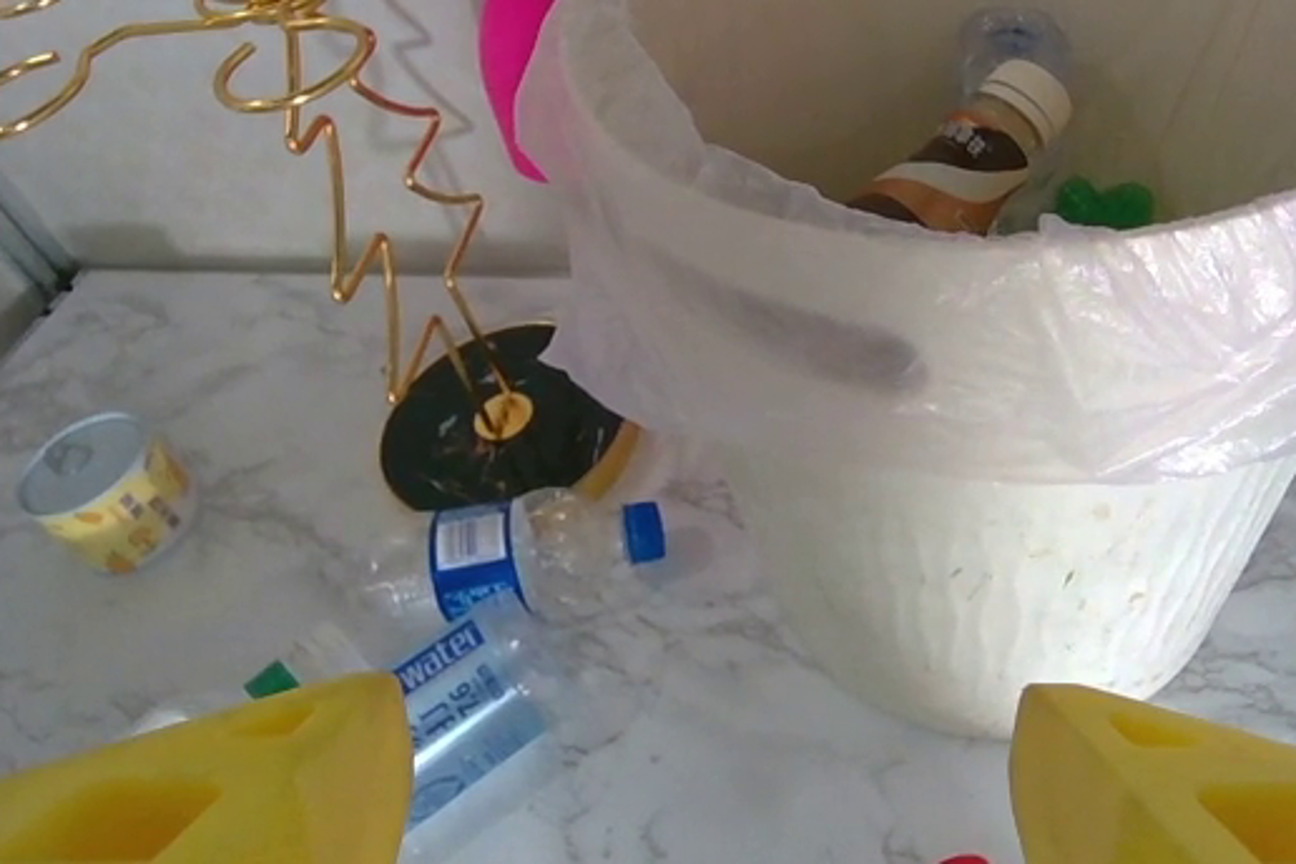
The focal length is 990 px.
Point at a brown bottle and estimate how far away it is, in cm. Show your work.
Location: (953, 184)
Endpoints: (941, 128), (1005, 199)
Size in pixels = sqrt((1005 - 941)**2 + (199 - 128)**2) = 96 px
Real size ~ 3.4 cm
Distance from the camera = focal length * real size / size in pixels = 990 * 3.4 / 96 = 35.1 cm
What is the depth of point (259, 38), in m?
0.622
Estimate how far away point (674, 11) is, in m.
0.355
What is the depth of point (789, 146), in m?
0.430
